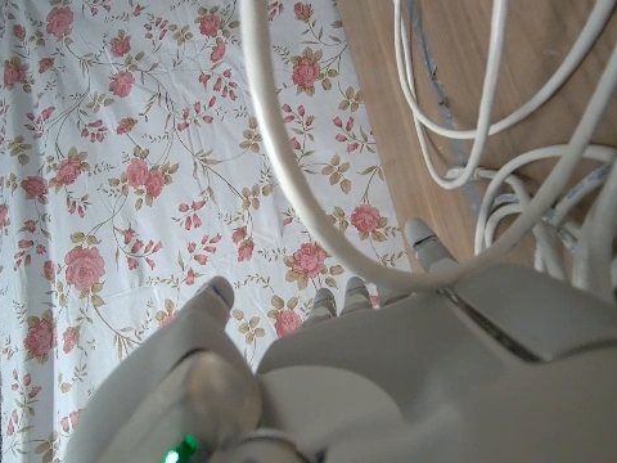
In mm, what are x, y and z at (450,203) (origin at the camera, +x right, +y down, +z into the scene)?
(131, -23, 278)

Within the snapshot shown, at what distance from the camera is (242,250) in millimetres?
516

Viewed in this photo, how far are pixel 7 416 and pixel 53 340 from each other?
142 mm

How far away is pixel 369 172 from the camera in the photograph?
51.6 centimetres

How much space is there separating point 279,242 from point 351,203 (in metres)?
0.14

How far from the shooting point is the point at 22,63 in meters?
0.67

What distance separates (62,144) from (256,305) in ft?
1.80

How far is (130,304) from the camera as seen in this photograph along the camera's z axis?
0.52 meters

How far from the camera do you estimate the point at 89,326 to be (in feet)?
1.67

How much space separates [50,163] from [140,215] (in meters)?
0.25

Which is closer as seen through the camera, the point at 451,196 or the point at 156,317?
the point at 451,196

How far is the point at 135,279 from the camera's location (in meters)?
0.53

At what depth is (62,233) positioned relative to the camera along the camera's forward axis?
550mm

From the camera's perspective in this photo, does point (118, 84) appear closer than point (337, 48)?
No

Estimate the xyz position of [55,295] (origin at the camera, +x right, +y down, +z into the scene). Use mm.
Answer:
(-534, 124, 563)

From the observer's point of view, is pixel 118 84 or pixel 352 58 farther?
pixel 118 84

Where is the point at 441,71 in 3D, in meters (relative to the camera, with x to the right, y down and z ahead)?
(0.103, -0.115, 0.236)

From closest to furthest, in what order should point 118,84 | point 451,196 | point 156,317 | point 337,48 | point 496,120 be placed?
point 496,120 → point 451,196 → point 156,317 → point 337,48 → point 118,84

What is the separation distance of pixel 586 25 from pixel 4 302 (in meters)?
0.89

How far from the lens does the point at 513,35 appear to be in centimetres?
15.7

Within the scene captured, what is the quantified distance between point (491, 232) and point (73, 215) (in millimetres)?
705

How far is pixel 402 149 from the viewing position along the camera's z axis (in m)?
0.38

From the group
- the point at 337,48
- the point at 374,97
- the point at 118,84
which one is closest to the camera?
the point at 374,97
